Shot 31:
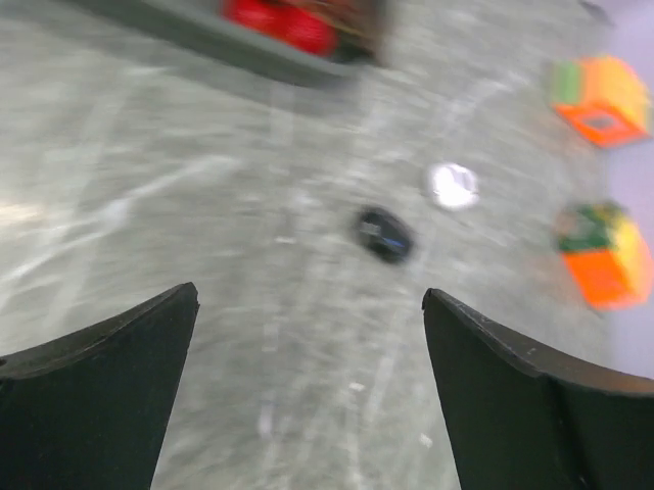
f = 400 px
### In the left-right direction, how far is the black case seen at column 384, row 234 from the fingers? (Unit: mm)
Close to 55 millimetres to the right.

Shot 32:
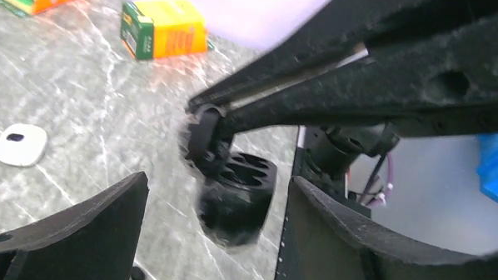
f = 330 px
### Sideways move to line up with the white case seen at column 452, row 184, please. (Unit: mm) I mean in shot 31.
130 millimetres to the right, more or less.

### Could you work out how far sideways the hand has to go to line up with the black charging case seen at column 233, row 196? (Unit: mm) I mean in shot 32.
7 millimetres to the right, approximately.

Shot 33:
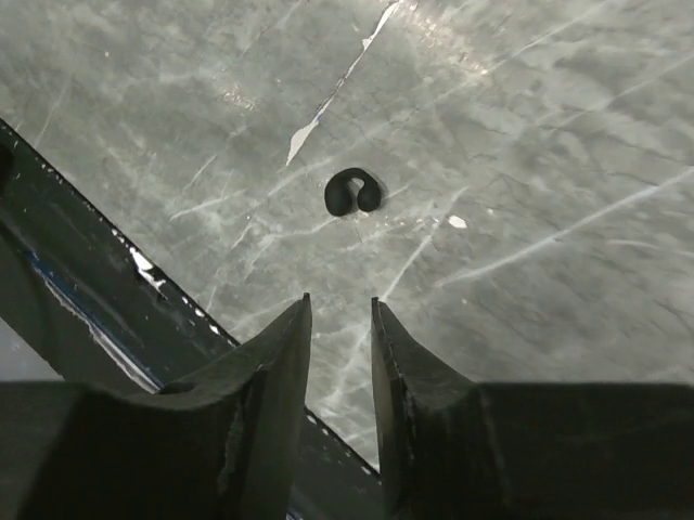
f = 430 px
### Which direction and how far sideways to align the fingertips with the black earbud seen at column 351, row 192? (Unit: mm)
Looks like 3 millimetres to the right.

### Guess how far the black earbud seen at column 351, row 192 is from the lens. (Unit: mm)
The camera is 210 millimetres from the black earbud seen at column 351, row 192.

